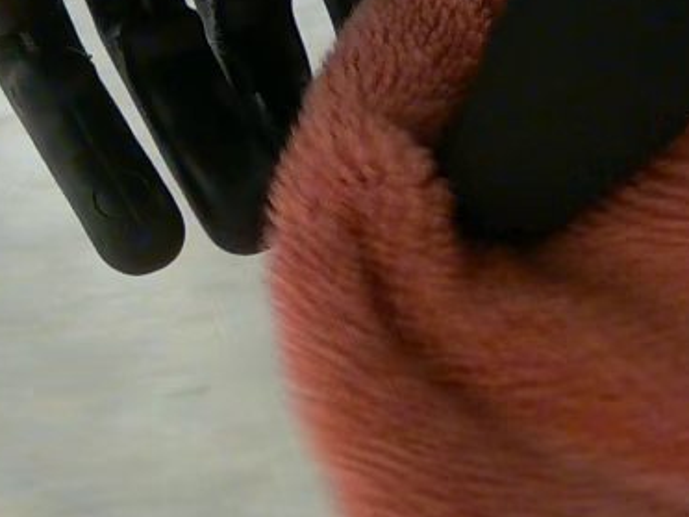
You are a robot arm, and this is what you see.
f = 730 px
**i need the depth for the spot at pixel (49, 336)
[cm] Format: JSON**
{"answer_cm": 59}

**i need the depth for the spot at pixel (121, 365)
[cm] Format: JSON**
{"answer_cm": 59}

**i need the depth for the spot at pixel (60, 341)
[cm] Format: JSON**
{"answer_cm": 59}

